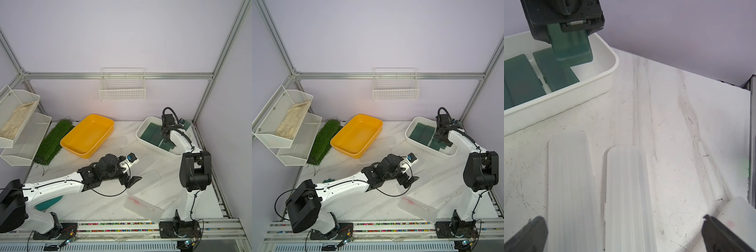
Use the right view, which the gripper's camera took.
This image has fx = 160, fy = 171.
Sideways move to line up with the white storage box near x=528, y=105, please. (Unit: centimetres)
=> Left: 18.2 cm.
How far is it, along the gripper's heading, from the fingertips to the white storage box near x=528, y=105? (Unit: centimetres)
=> About 22.0 cm.
